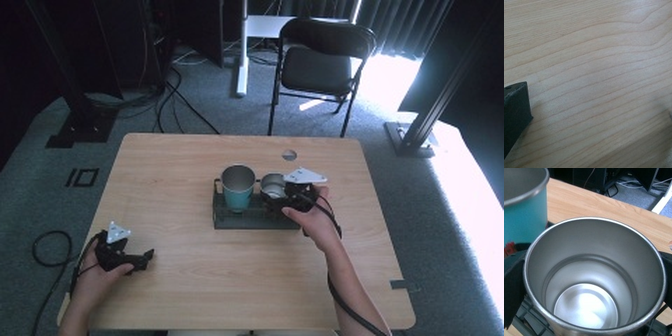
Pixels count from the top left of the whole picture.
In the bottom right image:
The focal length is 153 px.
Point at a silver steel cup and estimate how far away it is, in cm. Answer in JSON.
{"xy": [595, 283], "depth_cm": 13.3}
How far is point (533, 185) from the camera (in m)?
0.138
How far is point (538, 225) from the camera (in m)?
0.119
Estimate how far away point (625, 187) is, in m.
1.776
